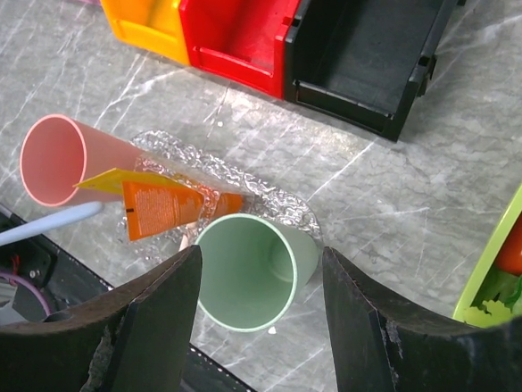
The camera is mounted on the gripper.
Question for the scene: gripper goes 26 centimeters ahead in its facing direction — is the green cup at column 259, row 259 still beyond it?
no

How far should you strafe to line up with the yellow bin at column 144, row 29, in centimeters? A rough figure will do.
14 left

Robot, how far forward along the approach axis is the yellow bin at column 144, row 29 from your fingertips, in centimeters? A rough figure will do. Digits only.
33

